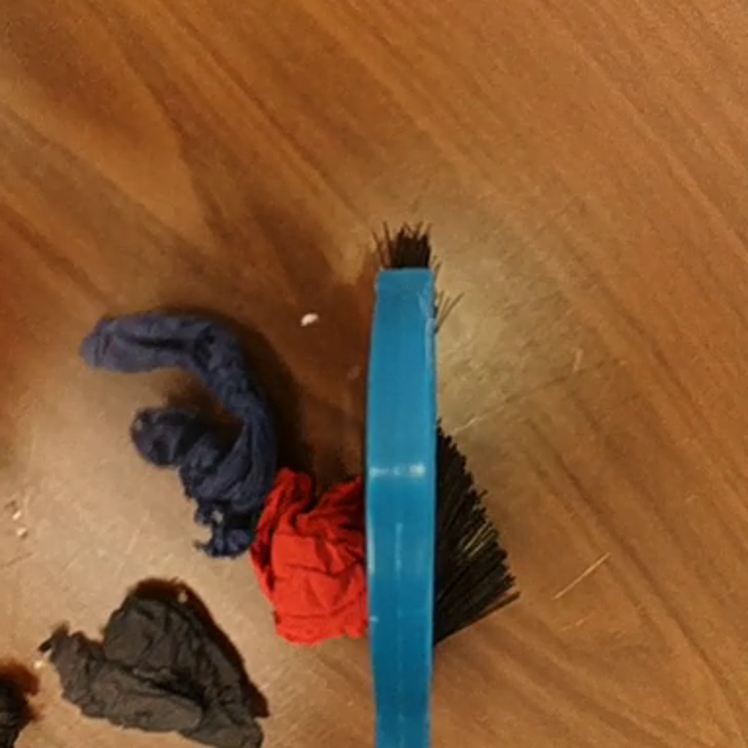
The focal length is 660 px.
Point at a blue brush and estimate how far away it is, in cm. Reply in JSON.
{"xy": [399, 416], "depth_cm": 7.7}
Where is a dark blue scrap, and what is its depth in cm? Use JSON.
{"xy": [207, 426], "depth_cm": 14.9}
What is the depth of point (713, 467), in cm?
16.1
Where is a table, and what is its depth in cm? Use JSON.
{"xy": [692, 260], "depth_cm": 15.2}
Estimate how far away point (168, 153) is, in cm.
14.0
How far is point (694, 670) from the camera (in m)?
0.17
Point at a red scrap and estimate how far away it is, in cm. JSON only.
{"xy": [305, 559], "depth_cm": 13.4}
